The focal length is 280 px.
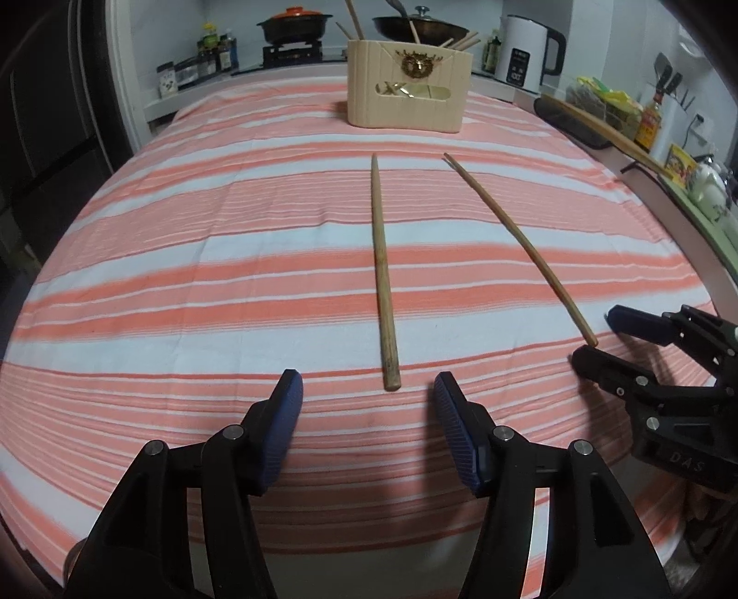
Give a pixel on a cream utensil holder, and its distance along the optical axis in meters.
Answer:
(408, 92), 0.283 meters

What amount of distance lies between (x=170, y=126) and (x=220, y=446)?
0.697m

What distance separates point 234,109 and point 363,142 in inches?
13.86

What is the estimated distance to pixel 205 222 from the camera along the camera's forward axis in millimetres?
192

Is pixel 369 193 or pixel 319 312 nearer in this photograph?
pixel 319 312

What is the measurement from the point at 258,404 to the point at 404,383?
0.065 m

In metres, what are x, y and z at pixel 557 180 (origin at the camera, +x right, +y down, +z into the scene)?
(0.236, -0.154, 0.270)

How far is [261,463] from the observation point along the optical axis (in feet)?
0.217

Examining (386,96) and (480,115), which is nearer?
(386,96)

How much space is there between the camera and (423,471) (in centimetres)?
10.0

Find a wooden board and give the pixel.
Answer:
[600,129]

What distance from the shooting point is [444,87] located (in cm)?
27.6

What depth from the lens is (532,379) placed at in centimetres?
12.4

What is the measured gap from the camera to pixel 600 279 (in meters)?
0.173

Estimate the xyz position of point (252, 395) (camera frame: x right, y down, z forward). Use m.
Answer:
(-0.052, 0.041, 0.117)

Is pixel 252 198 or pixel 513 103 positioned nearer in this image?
pixel 252 198

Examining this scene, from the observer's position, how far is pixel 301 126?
31.9cm

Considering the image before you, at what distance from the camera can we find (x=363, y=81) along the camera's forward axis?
0.890 feet

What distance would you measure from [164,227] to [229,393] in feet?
0.553

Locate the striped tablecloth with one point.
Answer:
[185,277]
